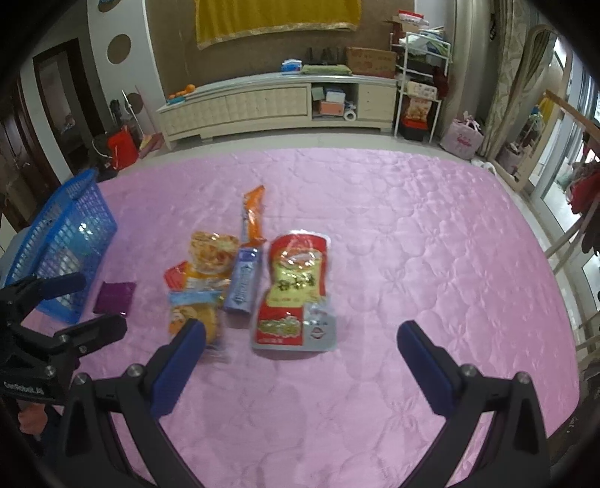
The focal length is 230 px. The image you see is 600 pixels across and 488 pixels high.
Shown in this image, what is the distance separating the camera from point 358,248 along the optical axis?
0.897ft

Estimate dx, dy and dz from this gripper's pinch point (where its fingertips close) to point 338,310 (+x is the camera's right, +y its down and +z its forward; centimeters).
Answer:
(3.8, 2.1, 9.8)

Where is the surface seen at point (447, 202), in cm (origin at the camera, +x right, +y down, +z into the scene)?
(24.4, -8.8, 31.9)

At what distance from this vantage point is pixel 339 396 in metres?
0.17

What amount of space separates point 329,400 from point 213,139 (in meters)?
1.71

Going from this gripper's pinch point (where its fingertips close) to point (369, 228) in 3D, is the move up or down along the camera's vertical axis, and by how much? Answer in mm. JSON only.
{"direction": "up", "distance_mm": 71}

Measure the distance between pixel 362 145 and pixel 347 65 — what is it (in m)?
0.58

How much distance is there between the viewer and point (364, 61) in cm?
100.7

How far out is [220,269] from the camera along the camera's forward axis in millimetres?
257

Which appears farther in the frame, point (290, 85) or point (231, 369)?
point (290, 85)

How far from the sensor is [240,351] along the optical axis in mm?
205

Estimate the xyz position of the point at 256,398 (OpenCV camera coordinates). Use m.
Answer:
(-0.041, 0.131, 0.177)

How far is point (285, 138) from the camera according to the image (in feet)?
4.37

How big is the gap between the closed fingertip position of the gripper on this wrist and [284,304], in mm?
94

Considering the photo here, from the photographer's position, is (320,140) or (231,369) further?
(320,140)

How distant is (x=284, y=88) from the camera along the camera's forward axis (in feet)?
3.73

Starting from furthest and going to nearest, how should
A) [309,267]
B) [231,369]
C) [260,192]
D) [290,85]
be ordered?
1. [290,85]
2. [260,192]
3. [309,267]
4. [231,369]

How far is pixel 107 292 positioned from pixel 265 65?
1.74 metres

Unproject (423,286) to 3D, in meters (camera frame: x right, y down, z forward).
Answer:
(0.140, 0.036, 0.234)

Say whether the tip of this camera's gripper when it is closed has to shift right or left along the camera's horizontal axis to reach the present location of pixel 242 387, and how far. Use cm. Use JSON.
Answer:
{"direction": "left", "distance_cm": 5.5}

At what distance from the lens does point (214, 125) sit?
51.81 inches

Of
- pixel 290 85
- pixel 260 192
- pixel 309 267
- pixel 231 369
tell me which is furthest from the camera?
pixel 290 85

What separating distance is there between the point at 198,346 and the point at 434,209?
0.35 meters

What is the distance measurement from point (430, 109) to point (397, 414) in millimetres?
1688

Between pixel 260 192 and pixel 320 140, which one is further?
pixel 320 140

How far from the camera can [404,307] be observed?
0.22 m

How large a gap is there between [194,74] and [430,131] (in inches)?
72.27
